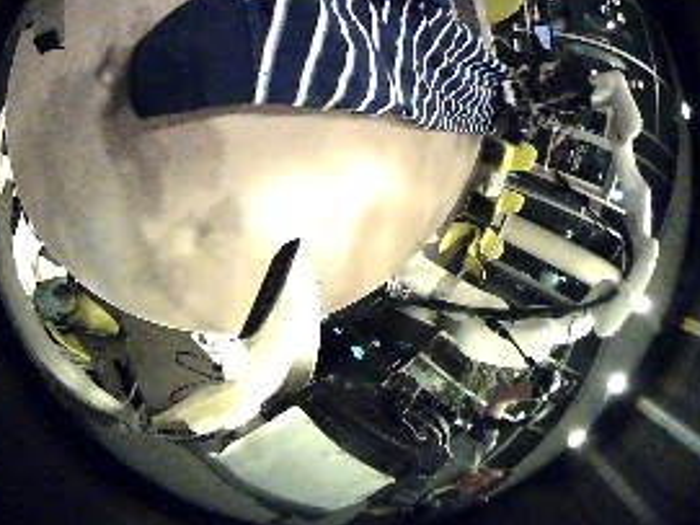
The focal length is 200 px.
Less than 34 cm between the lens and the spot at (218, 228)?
yep
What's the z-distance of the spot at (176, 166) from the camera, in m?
It's 0.10 m away.
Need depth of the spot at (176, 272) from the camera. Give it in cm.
Close to 15 cm.
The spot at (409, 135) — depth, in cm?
Somewhere near 22 cm.
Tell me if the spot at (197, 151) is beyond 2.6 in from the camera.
yep
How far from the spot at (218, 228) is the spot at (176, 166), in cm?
Around 7 cm, point to point.
